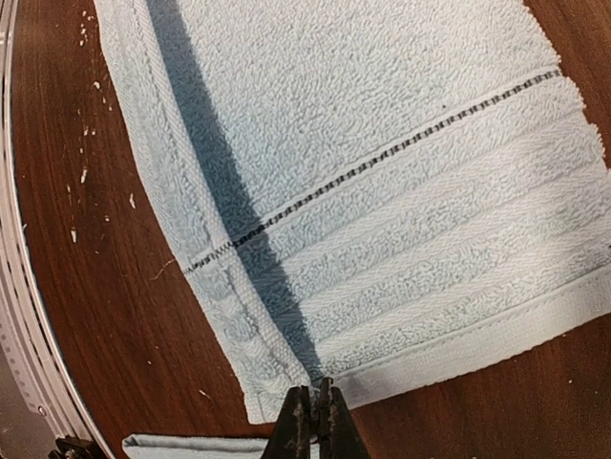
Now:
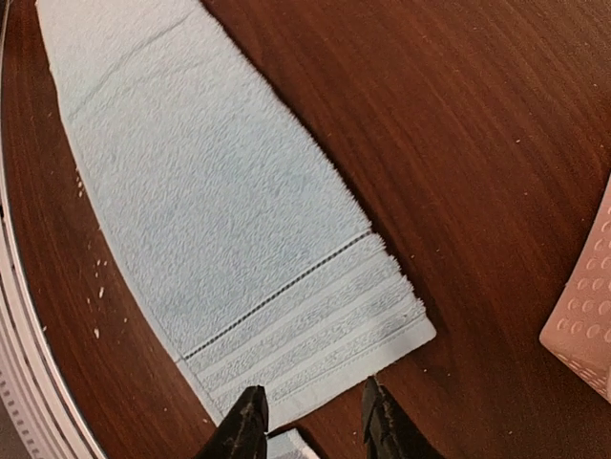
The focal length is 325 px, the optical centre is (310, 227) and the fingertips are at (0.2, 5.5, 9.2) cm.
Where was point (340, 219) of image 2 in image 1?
[509, 36]
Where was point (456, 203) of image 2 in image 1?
out of view
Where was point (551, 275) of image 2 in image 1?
out of view
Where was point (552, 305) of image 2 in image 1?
out of view
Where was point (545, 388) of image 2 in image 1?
out of view
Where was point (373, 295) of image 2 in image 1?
[561, 194]
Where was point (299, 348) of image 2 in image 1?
[396, 281]
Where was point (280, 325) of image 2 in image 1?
[367, 228]
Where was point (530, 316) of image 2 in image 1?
out of view
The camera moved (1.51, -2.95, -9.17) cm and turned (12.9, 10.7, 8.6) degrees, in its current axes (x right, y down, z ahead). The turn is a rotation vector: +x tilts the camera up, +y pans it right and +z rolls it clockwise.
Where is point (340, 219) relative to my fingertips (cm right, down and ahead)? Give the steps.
Same point in image 1: (509, 36)
Lens distortion: too large to triangulate
Depth by eye ≈ 19.3 cm
Right of the camera = (x − centre x) × depth / focal length = (340 − 310) × 19.3 / 325 = 1.8 cm
Down from the camera = (y − centre y) × depth / focal length = (219 − 227) × 19.3 / 325 = -0.5 cm
From the fingertips = (right, down, depth) − fingertips = (1.8, -0.5, 19.3) − (0.2, 5.5, 9.2) = (1.6, -6.0, 10.1) cm
Would closing now pinch that exact spot? no
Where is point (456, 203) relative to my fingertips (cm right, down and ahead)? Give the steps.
Same point in image 1: out of view, so can't triangulate
Depth by eye ≈ 18.9 cm
Right of the camera ≈ 9.2 cm
Down from the camera ≈ -1.5 cm
From the fingertips = (right, down, depth) − fingertips = (9.2, -1.5, 18.9) − (0.2, 5.5, 9.2) = (9.0, -7.0, 9.7) cm
Would closing now pinch that exact spot? no
